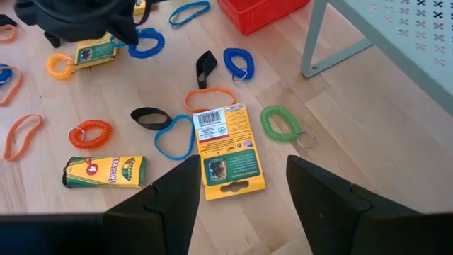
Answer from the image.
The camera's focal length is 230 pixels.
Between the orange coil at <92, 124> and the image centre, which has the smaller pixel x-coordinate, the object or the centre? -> the object
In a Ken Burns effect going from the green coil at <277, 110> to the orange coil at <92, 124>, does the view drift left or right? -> left
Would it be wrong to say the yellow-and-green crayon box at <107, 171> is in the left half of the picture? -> no
